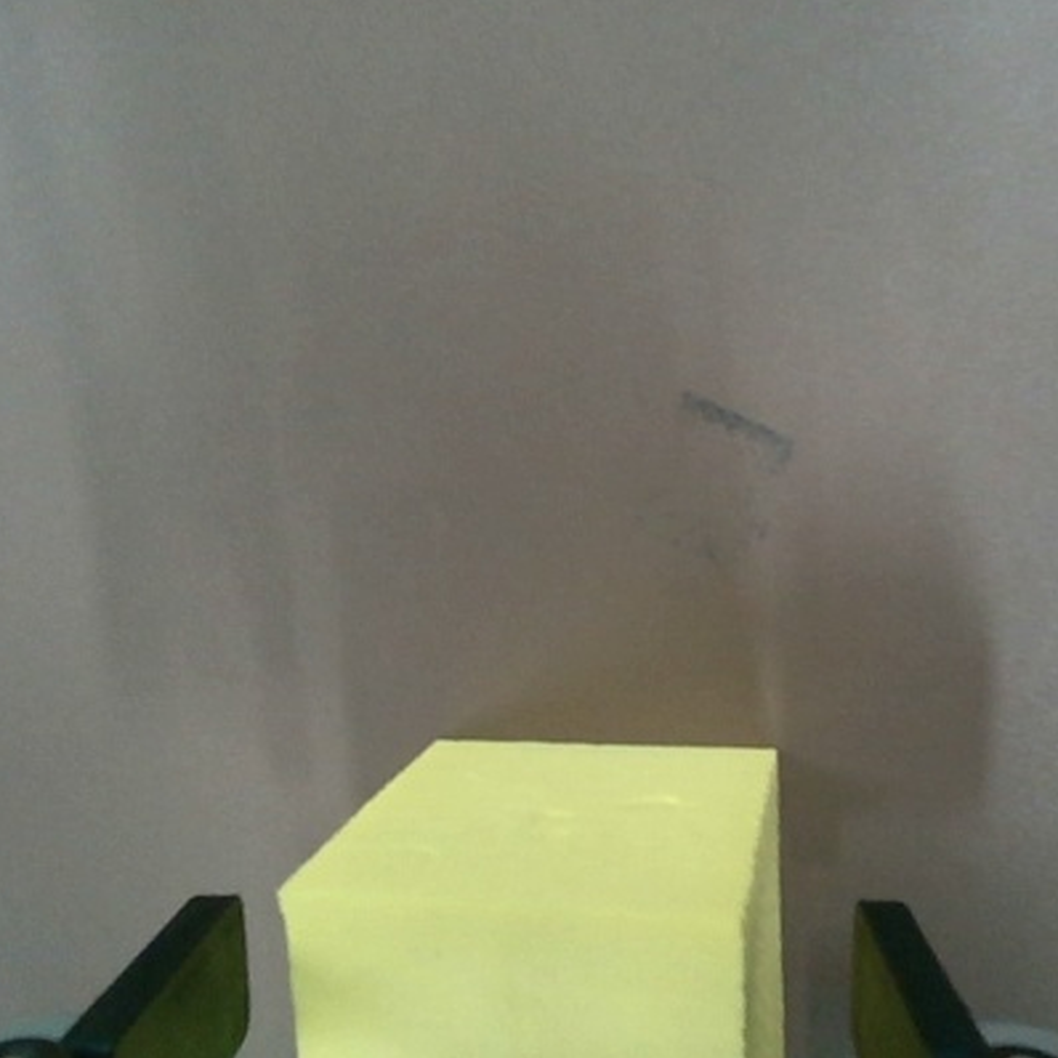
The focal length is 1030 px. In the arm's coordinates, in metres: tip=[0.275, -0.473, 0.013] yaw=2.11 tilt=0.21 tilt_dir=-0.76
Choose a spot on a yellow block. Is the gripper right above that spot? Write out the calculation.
Yellow block: at (540, 987)
Going straight down, the gripper lands at: (549, 959)
Error right in the picture ≈ 0.010 m
Error up in the picture ≈ 0.019 m, after correcting for the viewing angle (in raw pixels, the point is below the landing spot)
Picture right, in the arm's axes = (cos(yaw), sin(yaw)) = (cos(2.11), sin(2.11)) = (-0.513, 0.858)
Picture up, in the arm's axes = (-sin(yaw), cos(yaw)) = (-0.858, -0.513)
Move = error right · picture right + error up · picture up = 0.010 · (-0.513, 0.858) + 0.019 · (-0.858, -0.513) = (-0.021, -0.001) m
Goal = tip + move = (0.275, -0.473) + (-0.021, -0.001) = (0.254, -0.474) m
Length of the move = √((-0.021)² + (-0.001)²) = 0.021 m
Lined up (within 0.02 m)? 0.021 ≥ 0.02, so no
